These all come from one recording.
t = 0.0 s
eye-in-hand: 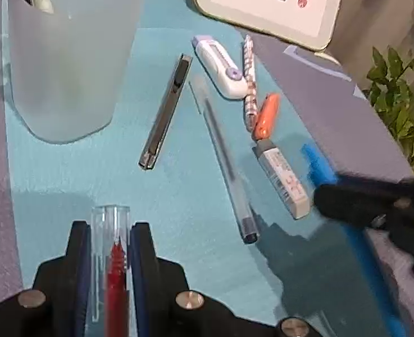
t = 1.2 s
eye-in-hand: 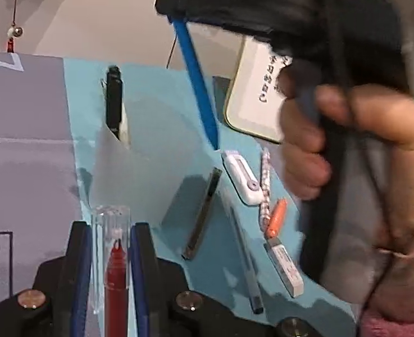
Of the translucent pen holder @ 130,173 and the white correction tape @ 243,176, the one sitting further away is the white correction tape.
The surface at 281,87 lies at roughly 0.177 m from the camera.
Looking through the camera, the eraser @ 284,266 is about 0.325 m away.
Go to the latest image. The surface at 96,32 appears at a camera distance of 0.649 m.
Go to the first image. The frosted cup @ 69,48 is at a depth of 0.150 m.
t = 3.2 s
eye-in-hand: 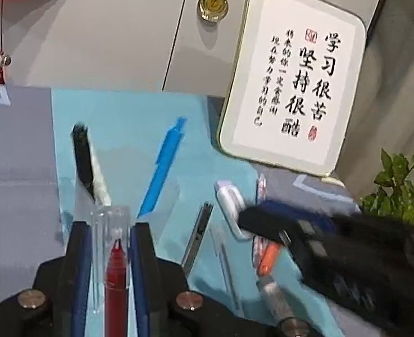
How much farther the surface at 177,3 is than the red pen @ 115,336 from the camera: 0.521 m.
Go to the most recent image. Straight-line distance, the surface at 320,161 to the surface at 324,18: 0.203 m.
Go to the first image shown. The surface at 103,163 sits 0.210 m from the camera.
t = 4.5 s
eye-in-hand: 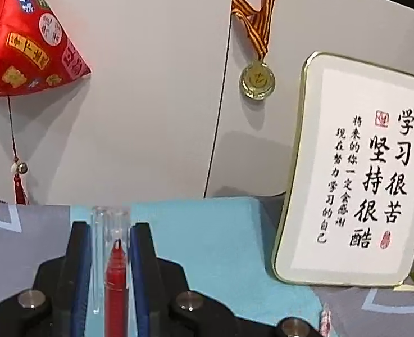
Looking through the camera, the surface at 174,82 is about 0.567 m away.
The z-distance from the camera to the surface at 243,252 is 0.392 m.
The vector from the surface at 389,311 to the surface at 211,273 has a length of 0.222 m.
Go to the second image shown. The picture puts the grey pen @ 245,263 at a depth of 0.321 m.
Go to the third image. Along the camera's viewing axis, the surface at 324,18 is 0.435 m out.
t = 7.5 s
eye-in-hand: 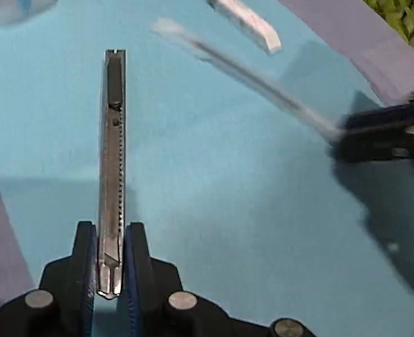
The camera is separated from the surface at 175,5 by 0.228 m.
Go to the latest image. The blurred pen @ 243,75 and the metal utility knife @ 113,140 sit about 0.095 m from each other.
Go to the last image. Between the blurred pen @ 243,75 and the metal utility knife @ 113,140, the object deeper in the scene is the blurred pen.
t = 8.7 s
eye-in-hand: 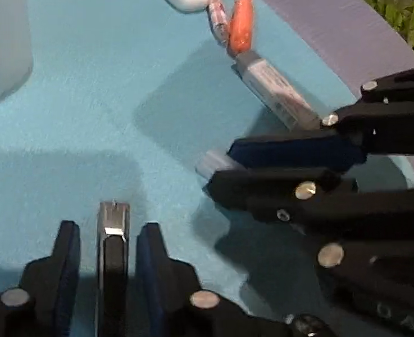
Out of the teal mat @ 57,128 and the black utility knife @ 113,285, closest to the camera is the black utility knife.
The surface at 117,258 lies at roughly 0.114 m from the camera.
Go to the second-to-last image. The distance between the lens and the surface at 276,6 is 0.267 m.
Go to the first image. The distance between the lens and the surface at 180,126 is 0.254 m.
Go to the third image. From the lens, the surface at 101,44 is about 0.641 m away.
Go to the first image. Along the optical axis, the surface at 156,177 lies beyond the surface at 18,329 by 0.159 m.
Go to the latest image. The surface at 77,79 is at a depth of 0.158 m.
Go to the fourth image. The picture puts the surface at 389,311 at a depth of 0.338 m.
